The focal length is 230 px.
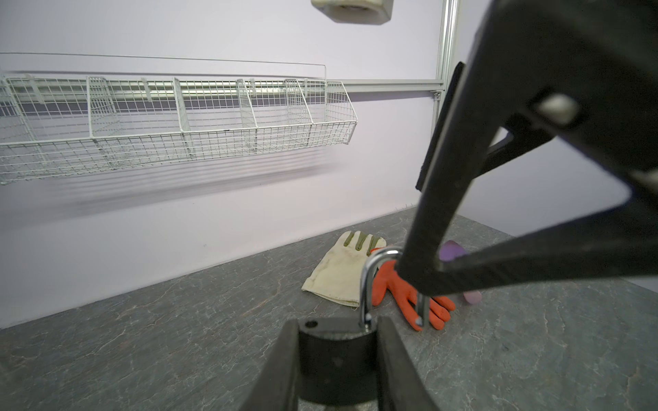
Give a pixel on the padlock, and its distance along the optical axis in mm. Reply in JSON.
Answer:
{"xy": [334, 359], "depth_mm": 87}

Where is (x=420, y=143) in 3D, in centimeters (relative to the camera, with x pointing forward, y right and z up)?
(84.2, 31.7, 20.2)

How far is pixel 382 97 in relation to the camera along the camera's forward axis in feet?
2.365

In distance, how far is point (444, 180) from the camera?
0.061m

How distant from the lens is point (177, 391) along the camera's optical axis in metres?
0.315

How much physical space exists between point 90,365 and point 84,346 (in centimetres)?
5.4

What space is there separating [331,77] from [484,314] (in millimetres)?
595

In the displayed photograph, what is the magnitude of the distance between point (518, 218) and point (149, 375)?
0.868 meters

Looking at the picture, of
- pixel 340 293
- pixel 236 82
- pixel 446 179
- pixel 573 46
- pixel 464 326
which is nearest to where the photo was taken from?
pixel 573 46

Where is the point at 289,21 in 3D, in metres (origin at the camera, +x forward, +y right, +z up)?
(0.529, -0.101, 0.388)

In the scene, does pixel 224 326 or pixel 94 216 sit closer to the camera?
pixel 224 326

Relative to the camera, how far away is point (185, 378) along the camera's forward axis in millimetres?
330

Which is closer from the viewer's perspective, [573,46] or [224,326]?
[573,46]

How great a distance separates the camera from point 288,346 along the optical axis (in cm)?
7.6

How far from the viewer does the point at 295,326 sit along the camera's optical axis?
0.086m

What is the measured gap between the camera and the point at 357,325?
9.4 centimetres

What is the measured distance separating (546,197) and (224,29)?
33.09 inches

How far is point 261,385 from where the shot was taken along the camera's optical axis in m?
0.063
